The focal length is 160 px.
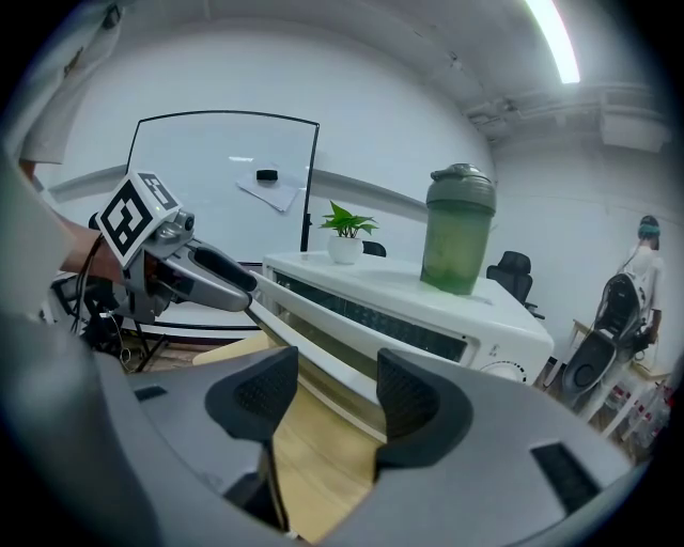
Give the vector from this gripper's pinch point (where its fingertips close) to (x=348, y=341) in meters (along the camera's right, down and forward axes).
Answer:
(0.013, 0.009, 0.021)

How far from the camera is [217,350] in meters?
0.345

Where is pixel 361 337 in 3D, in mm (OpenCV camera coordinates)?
(16, 55, 122)

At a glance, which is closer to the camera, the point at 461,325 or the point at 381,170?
the point at 461,325

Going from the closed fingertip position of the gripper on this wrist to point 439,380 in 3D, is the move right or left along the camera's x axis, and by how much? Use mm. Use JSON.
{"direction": "right", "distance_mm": 45}

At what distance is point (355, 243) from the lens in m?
0.251

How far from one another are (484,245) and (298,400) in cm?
40.2

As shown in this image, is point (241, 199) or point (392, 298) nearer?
point (392, 298)

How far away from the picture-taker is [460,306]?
13.3 centimetres

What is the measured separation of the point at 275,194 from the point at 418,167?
1345mm

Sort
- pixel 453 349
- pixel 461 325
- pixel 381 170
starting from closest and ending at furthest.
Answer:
pixel 461 325, pixel 453 349, pixel 381 170

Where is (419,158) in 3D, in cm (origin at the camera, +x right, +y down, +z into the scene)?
(75.9, -106.8, 130.1)

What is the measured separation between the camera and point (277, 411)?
0.066m

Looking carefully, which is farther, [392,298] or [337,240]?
[337,240]

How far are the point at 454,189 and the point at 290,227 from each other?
0.878 m

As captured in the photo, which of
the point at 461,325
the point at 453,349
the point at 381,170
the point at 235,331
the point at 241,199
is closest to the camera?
the point at 461,325

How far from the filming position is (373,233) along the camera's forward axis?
1473 millimetres

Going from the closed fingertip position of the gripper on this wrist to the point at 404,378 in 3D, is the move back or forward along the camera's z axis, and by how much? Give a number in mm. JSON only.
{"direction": "back", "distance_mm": 44}

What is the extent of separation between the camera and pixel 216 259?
0.616ft

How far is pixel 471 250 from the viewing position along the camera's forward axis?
14.8 centimetres

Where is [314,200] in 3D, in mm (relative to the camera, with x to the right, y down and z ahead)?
(-208, -527, 1186)

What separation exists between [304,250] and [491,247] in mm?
2937

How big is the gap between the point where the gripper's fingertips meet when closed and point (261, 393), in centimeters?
5.7

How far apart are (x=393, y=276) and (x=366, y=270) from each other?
0.135 ft

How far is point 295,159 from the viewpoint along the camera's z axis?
802mm

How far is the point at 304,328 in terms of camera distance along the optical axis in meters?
0.163

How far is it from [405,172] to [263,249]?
4.402 ft
